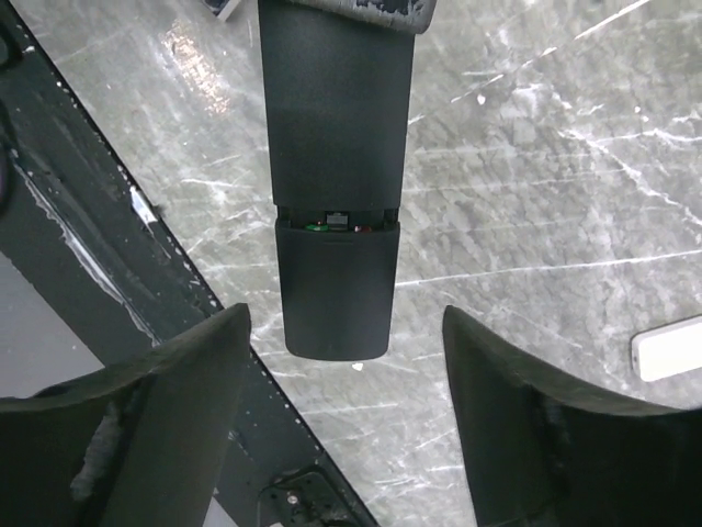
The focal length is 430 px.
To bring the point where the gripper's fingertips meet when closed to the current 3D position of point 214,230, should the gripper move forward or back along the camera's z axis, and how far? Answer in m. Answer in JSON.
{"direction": "forward", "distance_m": 0.187}

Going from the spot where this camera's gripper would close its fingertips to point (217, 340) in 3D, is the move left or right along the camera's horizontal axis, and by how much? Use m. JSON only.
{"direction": "left", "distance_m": 0.032}

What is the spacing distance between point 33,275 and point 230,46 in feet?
0.771

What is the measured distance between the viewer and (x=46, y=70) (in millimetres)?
288

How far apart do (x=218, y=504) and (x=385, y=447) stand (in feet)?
0.600

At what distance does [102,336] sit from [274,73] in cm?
33.7

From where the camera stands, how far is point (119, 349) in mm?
365

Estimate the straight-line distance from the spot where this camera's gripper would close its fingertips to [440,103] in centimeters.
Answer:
21.9

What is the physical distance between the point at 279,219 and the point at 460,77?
231 mm

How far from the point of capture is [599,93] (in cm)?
31.6

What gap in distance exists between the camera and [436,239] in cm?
35.1

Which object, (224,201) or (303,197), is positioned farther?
(224,201)

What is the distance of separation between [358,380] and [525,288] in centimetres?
17.1

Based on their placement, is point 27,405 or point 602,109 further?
point 602,109

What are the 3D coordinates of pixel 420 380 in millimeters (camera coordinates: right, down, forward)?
(57, 111, 402)

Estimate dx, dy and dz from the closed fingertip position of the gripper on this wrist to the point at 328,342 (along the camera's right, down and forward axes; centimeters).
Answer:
(-0.5, 0.9, -0.1)

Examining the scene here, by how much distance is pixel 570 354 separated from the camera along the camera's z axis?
1.317 ft

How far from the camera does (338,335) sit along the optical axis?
14.7cm

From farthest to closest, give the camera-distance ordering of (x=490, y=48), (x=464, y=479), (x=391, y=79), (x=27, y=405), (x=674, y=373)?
(x=464, y=479), (x=674, y=373), (x=490, y=48), (x=391, y=79), (x=27, y=405)

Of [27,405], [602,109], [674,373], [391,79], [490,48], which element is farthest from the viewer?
[674,373]

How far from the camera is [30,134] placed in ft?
0.987

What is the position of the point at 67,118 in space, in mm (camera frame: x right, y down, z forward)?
(-204, -100, 299)

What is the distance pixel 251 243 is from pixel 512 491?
0.293 metres

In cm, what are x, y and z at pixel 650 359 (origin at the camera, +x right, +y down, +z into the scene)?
(26.6, 9.0, 38.9)

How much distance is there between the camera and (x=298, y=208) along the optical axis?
0.126 meters

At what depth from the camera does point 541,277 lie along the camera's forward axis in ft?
1.213
